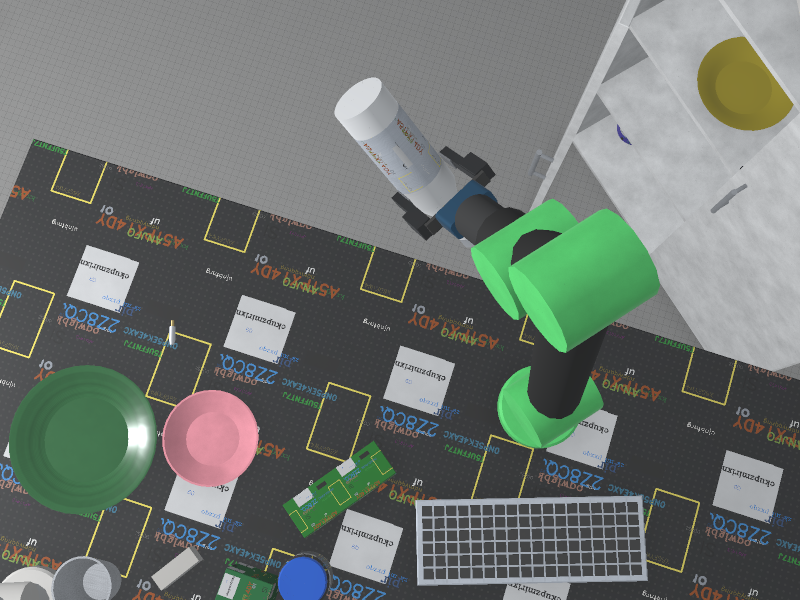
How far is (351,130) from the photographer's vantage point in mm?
1301

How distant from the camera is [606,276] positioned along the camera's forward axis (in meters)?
0.92

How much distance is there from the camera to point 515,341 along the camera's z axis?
161.1cm

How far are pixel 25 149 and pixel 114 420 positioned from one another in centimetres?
121.0

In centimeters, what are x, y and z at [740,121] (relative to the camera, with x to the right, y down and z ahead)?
(63.7, -33.4, 184.1)

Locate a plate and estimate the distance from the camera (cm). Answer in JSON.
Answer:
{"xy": [210, 438], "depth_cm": 157.6}

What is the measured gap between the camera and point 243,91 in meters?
2.55

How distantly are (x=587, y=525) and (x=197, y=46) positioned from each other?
1.67 m

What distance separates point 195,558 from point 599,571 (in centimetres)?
62.4

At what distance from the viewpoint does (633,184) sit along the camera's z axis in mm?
2491

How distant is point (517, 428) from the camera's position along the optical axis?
1.55 metres

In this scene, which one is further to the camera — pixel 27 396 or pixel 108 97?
pixel 108 97

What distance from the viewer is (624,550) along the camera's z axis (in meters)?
1.53

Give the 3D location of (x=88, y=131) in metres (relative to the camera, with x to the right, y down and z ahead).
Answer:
(-0.801, -0.433, 2.528)

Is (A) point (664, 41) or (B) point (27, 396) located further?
(A) point (664, 41)

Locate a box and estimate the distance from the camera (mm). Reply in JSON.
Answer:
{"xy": [339, 489], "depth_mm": 1464}

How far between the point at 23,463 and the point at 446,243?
122.9cm

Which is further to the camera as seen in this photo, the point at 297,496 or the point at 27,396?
the point at 27,396

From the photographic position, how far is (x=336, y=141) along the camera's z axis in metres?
2.52
